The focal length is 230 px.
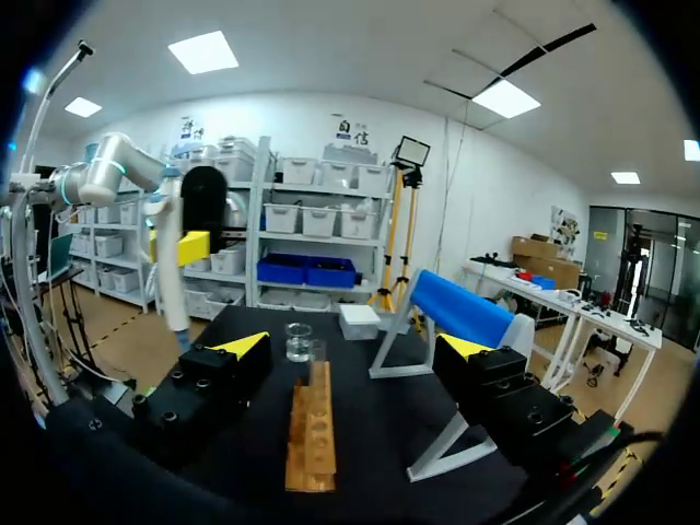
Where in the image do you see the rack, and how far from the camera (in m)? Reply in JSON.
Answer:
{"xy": [312, 432], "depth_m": 0.229}

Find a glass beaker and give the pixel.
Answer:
[298, 342]

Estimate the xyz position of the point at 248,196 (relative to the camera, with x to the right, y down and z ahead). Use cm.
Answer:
(-109.4, -60.8, 215.6)

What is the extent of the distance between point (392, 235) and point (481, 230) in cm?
164.7

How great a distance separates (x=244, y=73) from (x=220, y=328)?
2.52 metres

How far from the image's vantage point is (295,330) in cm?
54.4

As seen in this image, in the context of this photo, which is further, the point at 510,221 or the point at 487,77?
the point at 510,221

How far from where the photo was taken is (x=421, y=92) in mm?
1995

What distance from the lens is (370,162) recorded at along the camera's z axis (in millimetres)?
2392

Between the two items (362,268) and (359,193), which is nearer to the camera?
(359,193)

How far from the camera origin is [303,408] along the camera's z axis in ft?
1.13

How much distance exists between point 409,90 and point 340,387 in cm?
267.8

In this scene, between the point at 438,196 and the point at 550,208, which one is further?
the point at 550,208

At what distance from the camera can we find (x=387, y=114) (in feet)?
7.71

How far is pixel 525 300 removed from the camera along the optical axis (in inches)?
100.93

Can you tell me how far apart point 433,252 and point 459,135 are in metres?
1.61

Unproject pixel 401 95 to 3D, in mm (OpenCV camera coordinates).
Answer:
(539, -1826, 2148)

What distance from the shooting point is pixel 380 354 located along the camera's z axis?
485mm

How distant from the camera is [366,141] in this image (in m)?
2.37

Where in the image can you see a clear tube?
(318,366)
